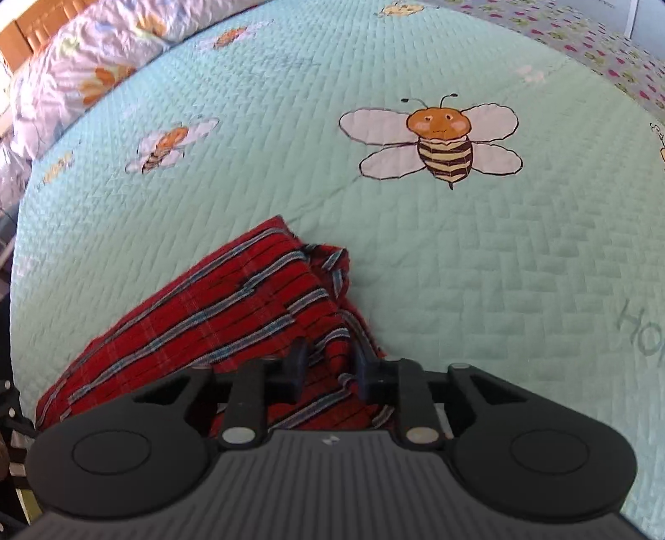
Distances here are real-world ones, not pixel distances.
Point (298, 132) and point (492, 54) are 33.5cm apart.
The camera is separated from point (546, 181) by 23.0cm.
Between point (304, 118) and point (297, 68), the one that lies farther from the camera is point (297, 68).
